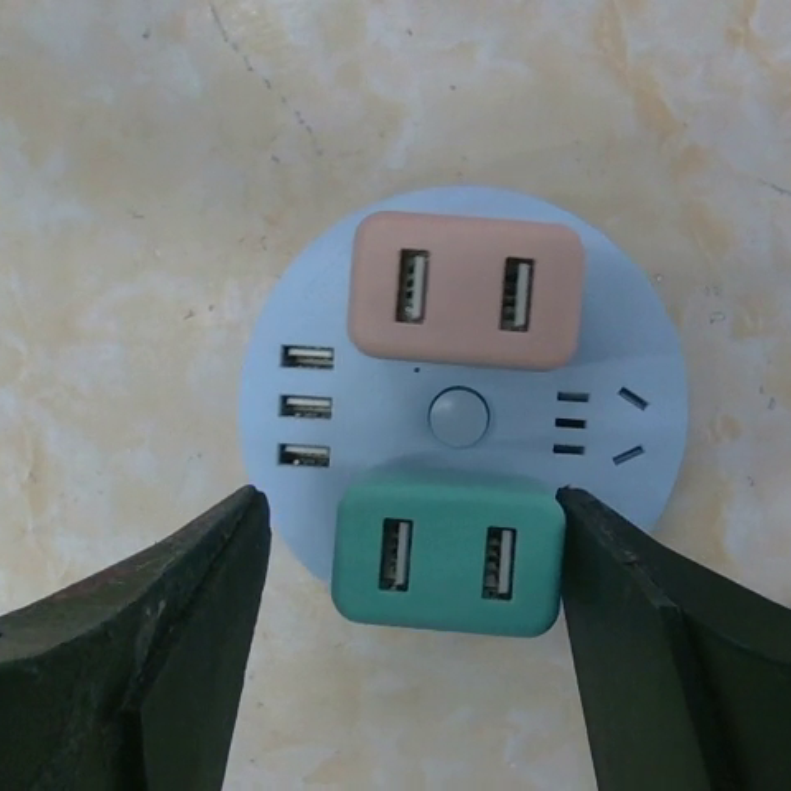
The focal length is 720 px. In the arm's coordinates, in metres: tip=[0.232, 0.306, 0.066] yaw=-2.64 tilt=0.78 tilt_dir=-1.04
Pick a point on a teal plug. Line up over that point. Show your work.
Teal plug: pixel (447, 552)
Spot straight below the gripper: (414, 498)
Gap right in the image ≈ 0.006 m
Gap up in the image ≈ -0.003 m
Image right, in the arm's axes = (cos(yaw), sin(yaw)) = (cos(-2.64), sin(-2.64)) = (-0.877, -0.481)
Image up, in the arm's axes = (-sin(yaw), cos(yaw)) = (0.481, -0.877)
Move = gap right · image right + gap up · image up = 0.006 · (-0.877, -0.481) + (-0.003) · (0.481, -0.877) = (-0.007, 0.000) m
Goal = tip + move = (0.232, 0.306) + (-0.007, 0.000) = (0.225, 0.306) m
Distance to move = √((-0.007)² + 0.000²) = 0.007 m
Lined up before moving (within 0.02 m)? 0.007 < 0.02, so yes
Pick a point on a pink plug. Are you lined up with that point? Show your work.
Pink plug: pixel (468, 289)
Spot straight below the gripper: (414, 498)
Gap right in the image ≈ 0.010 m
Gap up in the image ≈ 0.041 m
Image right, in the arm's axes = (cos(yaw), sin(yaw)) = (cos(-2.64), sin(-2.64)) = (-0.877, -0.481)
Image up, in the arm's axes = (-sin(yaw), cos(yaw)) = (0.481, -0.877)
Move = gap right · image right + gap up · image up = 0.010 · (-0.877, -0.481) + 0.041 · (0.481, -0.877) = (0.011, -0.041) m
Goal = tip + move = (0.232, 0.306) + (0.011, -0.041) = (0.243, 0.265) m
Distance to move = √(0.011² + (-0.041)²) = 0.042 m
Lined up (within 0.02 m)? 0.042 ≥ 0.02, so no
